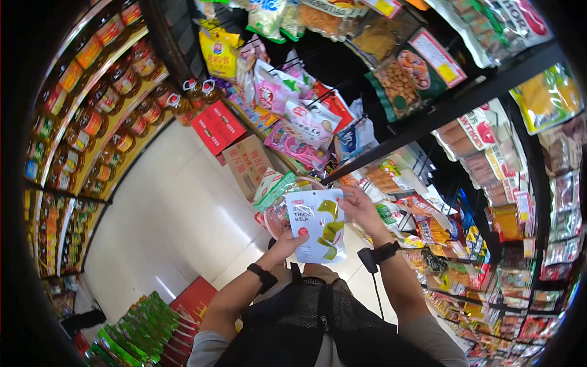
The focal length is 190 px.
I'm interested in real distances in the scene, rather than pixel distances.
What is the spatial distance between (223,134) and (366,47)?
102.8 centimetres

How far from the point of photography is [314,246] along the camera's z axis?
1.755ft

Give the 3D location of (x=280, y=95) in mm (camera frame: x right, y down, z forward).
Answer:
(-120, -384, 739)

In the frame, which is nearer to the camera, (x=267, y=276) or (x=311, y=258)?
(x=267, y=276)

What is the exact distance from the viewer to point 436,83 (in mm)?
307

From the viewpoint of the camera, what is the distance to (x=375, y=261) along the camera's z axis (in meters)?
0.41

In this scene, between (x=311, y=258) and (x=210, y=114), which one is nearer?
(x=311, y=258)

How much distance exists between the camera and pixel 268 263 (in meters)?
0.47

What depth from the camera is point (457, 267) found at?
27.12 inches

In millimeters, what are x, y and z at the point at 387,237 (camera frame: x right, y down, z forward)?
(191, 128, 414)

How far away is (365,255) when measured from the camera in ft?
1.41

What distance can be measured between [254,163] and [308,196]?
699 millimetres

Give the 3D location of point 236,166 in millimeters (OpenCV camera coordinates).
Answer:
(-431, -108, 1071)

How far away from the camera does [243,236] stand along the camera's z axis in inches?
49.82

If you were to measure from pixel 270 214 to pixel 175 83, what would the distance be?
1453 mm

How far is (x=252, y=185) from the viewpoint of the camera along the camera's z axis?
1.08 m

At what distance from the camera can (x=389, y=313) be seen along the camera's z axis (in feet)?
1.20

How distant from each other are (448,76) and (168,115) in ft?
5.54

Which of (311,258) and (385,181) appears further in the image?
(385,181)

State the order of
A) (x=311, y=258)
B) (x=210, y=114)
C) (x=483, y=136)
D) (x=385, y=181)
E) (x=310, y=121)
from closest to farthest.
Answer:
(x=483, y=136) → (x=311, y=258) → (x=385, y=181) → (x=310, y=121) → (x=210, y=114)

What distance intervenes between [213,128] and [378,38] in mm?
1123

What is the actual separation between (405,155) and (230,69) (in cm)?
98.1

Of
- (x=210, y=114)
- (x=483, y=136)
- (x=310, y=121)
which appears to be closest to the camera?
(x=483, y=136)
